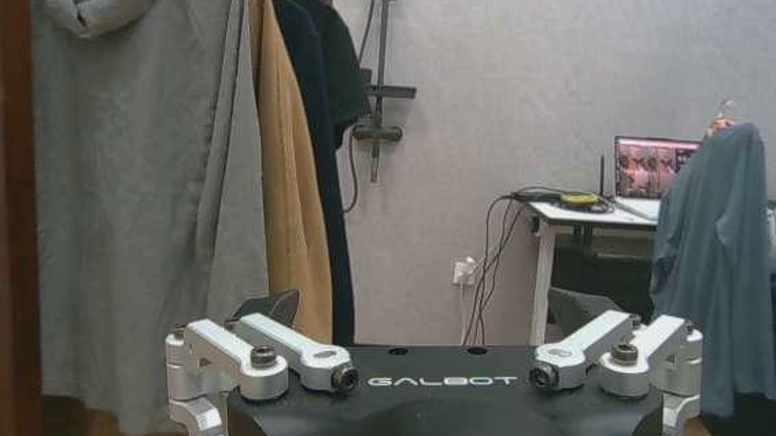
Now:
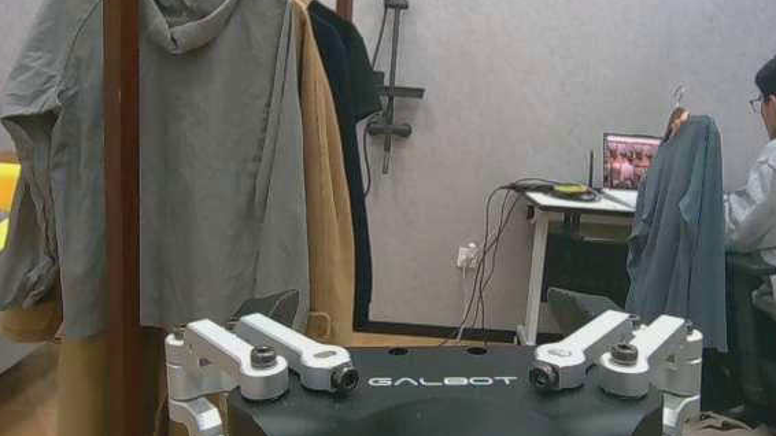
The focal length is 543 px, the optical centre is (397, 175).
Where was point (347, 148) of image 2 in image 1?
[321, 161]
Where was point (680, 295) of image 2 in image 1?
[718, 330]
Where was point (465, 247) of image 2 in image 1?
[462, 262]
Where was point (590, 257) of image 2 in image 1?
[601, 273]
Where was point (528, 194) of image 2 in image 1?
[533, 204]
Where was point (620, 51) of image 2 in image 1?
[630, 46]
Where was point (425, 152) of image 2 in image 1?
[418, 158]
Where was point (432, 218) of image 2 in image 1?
[426, 231]
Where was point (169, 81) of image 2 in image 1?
[80, 76]
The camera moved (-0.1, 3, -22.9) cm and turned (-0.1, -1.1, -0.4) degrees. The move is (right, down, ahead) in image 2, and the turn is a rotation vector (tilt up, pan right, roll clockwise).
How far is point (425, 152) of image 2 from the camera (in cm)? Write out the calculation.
In image 1: (418, 158)
Lens distortion: small
Corrected for the turn = (418, 158) rotated by (0.1, 1.1, 0.4) degrees = (429, 157)
Shift in y = 157 - 152 = 5 px, too small to triangulate
Depth ~ 243.3 cm
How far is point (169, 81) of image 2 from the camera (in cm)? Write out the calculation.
In image 1: (80, 76)
Lens distortion: small
Corrected for the turn = (80, 76) rotated by (0.1, 1.1, 0.4) degrees = (94, 74)
Shift in x = 94 - 169 = -75 px
Pixels from centre = 94 - 397 = -303 px
Depth = (focal length * move right - pixels from centre * move ahead) / shift = (543 * (-0.1) - (-303) * (-22.9)) / (-75) = (-54.3 - 6938.7) / (-75) = -6993 / (-75) = 93.2 cm
